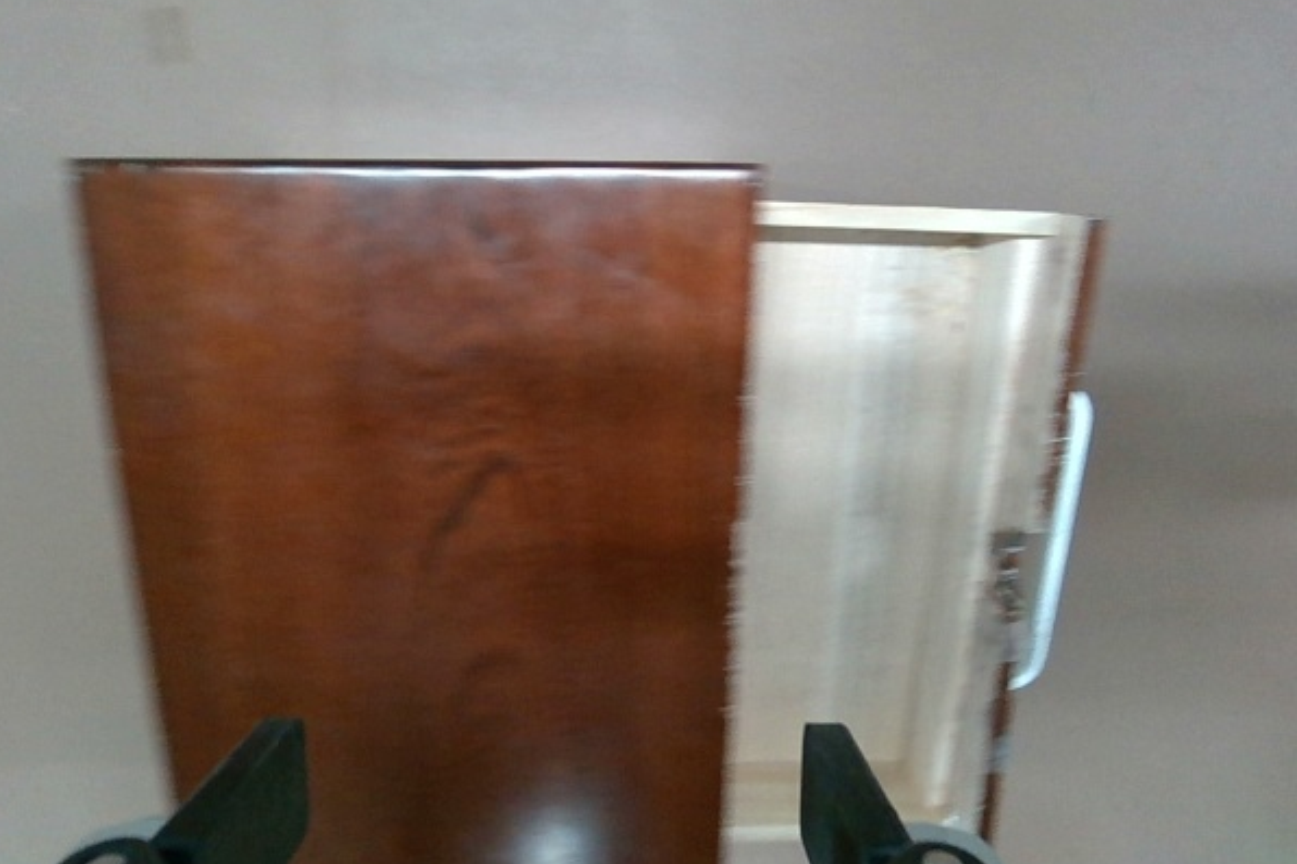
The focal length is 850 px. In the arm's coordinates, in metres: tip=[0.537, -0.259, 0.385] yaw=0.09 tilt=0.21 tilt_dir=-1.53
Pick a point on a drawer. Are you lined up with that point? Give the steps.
Drawer: at (882, 525)
Going straight down, the gripper lands at: (584, 447)
Error right in the image: about 0.153 m
Error up in the image: about -0.078 m
Image right, in the arm's axes = (cos(yaw), sin(yaw)) = (cos(0.09), sin(0.09)) = (0.996, 0.090)
Image up, in the arm's axes = (-sin(yaw), cos(yaw)) = (-0.090, 0.996)
Move = error right * image right + error up * image up = 0.153 * (0.996, 0.090) + (-0.078) * (-0.090, 0.996) = (0.159, -0.064) m
New position = tip + move = (0.537, -0.259) + (0.159, -0.064) = (0.696, -0.323) m
Length of the move = sqrt(0.159^2 + (-0.064)^2) = 0.171 m
Lined up (within 0.02 m)? 0.171 >= 0.02, so no
